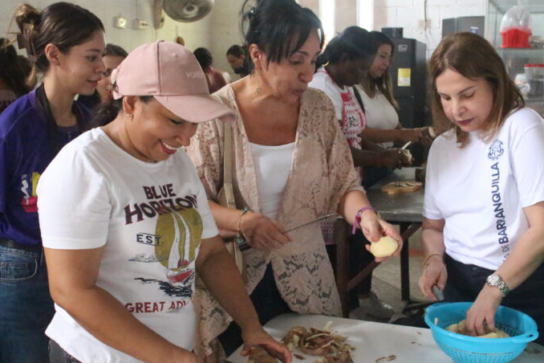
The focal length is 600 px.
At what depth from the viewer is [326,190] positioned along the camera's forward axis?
1.87 metres

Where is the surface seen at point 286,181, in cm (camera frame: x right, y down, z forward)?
(4, 0, 180)

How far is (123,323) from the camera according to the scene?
1.17m

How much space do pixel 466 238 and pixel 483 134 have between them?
31 cm

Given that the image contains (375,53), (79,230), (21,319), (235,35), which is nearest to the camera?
(79,230)

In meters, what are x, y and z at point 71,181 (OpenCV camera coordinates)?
(-0.39, 0.00, 1.17)

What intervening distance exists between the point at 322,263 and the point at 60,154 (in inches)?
37.1

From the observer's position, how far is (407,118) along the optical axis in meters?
7.12

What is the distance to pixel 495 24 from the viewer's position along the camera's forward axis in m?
5.46

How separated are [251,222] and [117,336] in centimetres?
58

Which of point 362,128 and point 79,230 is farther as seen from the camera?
point 362,128

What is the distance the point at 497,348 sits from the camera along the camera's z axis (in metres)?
1.44

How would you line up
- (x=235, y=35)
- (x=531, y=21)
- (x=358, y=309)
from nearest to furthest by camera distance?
(x=358, y=309), (x=531, y=21), (x=235, y=35)

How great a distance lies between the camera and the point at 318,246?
1.88 meters

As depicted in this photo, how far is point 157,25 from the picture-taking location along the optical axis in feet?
22.0

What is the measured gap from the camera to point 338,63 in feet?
10.4

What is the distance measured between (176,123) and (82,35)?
34.5 inches

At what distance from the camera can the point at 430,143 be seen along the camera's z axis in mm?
3807

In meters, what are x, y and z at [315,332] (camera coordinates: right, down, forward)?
(0.12, 0.43, 1.70)

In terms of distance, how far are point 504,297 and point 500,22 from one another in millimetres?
4470

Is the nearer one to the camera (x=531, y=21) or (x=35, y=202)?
(x=35, y=202)

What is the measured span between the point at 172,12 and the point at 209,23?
1.46 metres

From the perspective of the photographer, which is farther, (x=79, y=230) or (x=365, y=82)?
(x=365, y=82)
